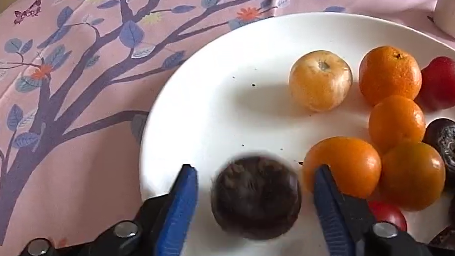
check: width of the dark brown fruit < 2 centimetres? Yes or no?
=> no
Determine the distance from the white plate seen at x=209, y=69 to the dark brown fruit seen at x=256, y=198. I need it in centimetres.
=> 11.9 centimetres
